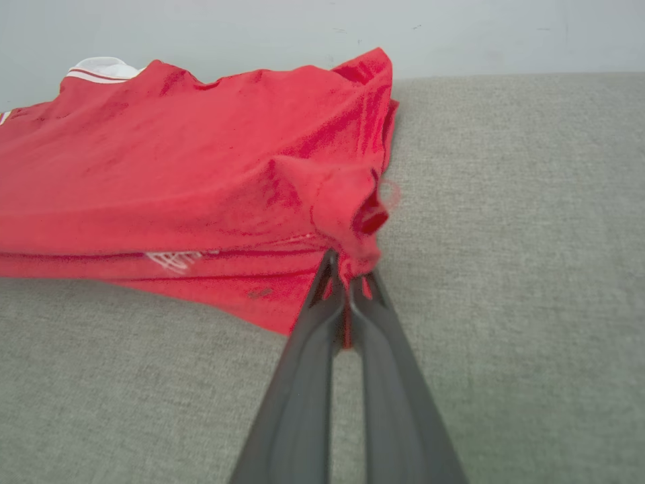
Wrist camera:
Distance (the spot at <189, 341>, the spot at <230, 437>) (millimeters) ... 47
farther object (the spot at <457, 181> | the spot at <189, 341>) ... spot at <457, 181>
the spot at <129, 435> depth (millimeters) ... 136
